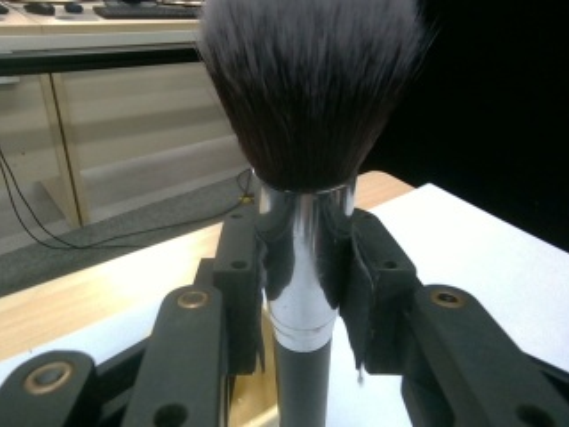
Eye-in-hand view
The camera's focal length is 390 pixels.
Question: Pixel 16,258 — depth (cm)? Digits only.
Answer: 129.8

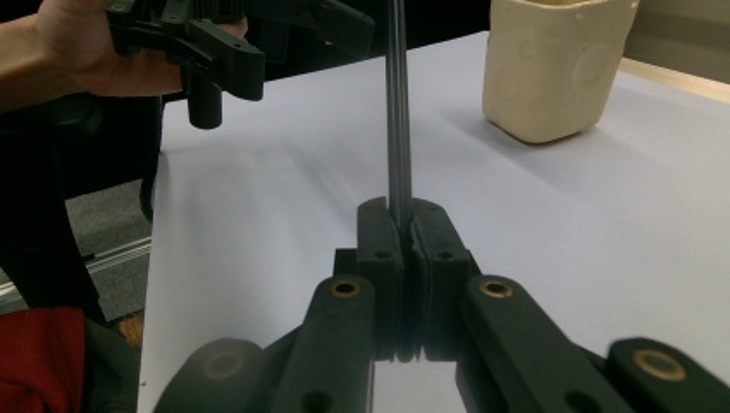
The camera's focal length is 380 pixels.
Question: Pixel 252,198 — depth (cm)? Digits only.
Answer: 30.1

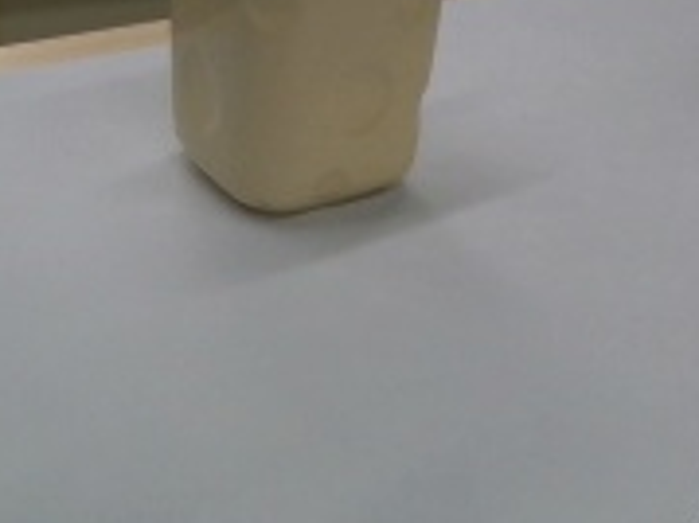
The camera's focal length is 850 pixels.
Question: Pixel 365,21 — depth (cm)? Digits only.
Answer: 29.1

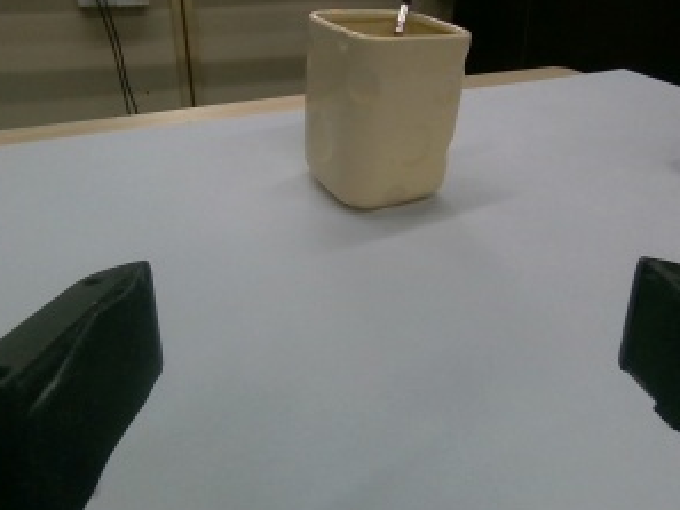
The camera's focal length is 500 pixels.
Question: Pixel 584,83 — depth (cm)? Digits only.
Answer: 61.0

